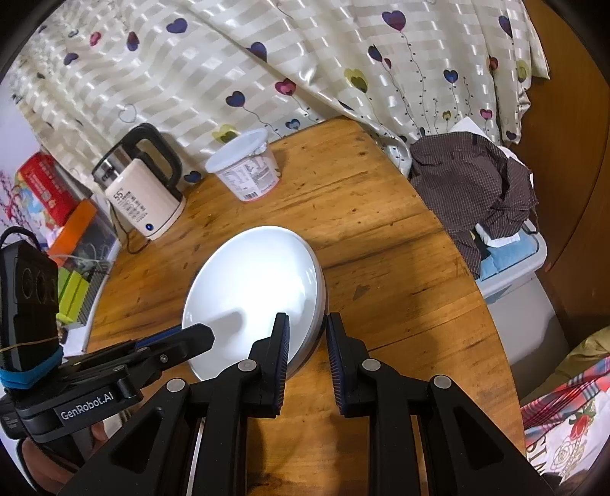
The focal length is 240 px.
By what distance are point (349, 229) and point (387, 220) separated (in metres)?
0.04

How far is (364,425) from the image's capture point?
0.14 metres

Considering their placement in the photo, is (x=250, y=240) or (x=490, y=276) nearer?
(x=250, y=240)

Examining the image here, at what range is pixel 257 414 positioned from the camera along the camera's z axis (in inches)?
2.56

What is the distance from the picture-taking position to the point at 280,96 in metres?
0.48

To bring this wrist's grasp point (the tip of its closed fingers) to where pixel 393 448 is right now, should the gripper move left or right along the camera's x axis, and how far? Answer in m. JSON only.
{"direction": "right", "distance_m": 0.021}

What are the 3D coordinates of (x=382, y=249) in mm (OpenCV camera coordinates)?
(80, -10, 231)

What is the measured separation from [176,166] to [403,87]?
61.3 centimetres

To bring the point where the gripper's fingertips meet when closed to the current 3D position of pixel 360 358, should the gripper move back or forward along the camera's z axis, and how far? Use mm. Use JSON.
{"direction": "back", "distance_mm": 46}

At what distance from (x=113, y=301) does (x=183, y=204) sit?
0.30 metres

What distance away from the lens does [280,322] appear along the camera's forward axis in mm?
107

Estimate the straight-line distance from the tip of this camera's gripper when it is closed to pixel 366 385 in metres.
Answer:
0.06

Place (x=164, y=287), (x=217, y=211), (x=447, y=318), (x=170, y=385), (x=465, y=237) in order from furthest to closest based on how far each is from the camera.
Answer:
(x=465, y=237) → (x=217, y=211) → (x=164, y=287) → (x=447, y=318) → (x=170, y=385)

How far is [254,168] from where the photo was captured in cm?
33.5

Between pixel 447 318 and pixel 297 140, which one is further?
pixel 297 140

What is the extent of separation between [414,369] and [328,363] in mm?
73

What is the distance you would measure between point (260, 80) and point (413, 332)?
0.59 meters

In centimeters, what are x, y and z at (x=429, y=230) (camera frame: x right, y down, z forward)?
(13.1, -3.0, 22.0)

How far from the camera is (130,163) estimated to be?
37.7 centimetres

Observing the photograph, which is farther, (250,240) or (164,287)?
(164,287)

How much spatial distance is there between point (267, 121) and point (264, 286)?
1.711ft

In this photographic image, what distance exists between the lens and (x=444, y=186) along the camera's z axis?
48.9cm

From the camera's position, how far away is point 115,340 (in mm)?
333

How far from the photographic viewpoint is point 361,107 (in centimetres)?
49.4

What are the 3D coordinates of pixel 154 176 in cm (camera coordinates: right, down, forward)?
(-33.7, -18.7, 42.5)

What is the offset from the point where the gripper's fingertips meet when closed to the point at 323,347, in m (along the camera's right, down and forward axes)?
(0.016, 0.041, 0.068)

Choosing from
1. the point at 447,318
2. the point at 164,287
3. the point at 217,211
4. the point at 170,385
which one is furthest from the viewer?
the point at 217,211
